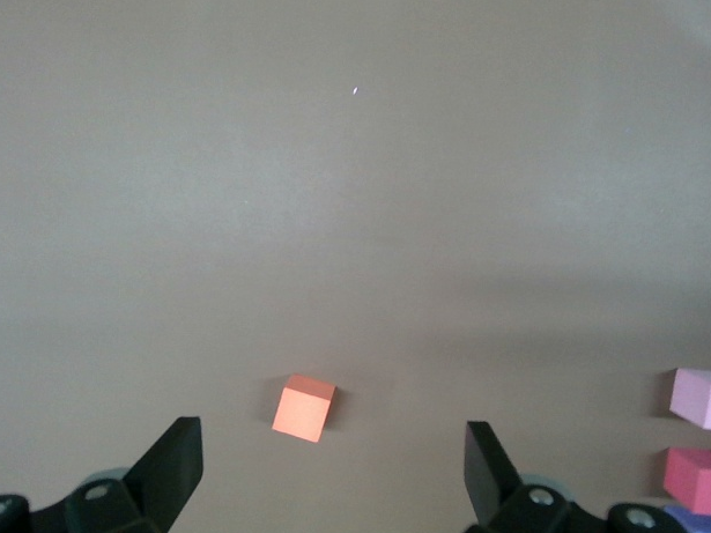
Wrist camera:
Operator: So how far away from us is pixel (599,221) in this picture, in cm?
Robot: Around 59.2cm.
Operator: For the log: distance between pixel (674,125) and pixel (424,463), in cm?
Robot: Around 56.5cm.
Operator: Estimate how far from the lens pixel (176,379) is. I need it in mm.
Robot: Around 641mm.
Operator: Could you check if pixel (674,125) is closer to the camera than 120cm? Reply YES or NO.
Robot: YES.
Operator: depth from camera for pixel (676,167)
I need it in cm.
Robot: Around 58.0cm.
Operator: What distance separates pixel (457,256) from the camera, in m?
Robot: Around 0.606m.
